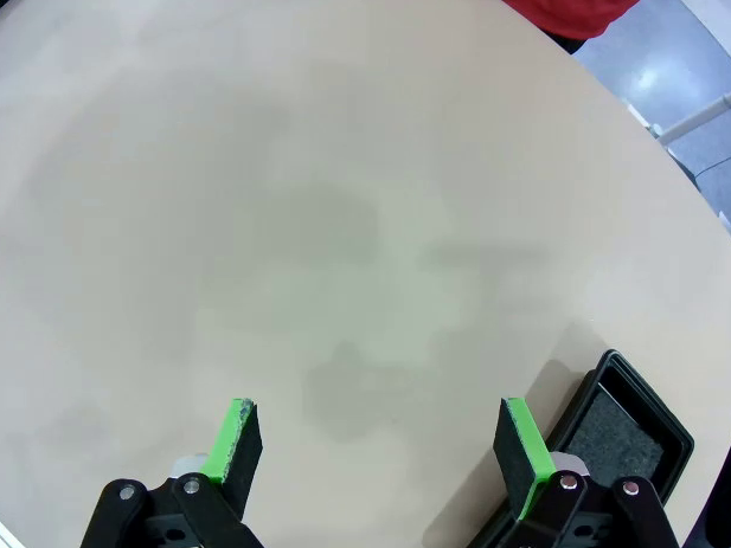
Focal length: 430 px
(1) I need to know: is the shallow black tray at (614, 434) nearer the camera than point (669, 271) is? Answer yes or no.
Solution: Yes
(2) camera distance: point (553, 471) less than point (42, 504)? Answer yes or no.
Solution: Yes
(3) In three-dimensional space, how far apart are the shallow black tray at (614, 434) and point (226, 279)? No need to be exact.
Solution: ~29 cm
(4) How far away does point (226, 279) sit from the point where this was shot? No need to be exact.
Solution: ~25 cm
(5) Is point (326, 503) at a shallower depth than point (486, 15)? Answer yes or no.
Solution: Yes
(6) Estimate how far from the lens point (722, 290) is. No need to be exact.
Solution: ~32 cm
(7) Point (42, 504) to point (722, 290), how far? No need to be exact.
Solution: ~61 cm
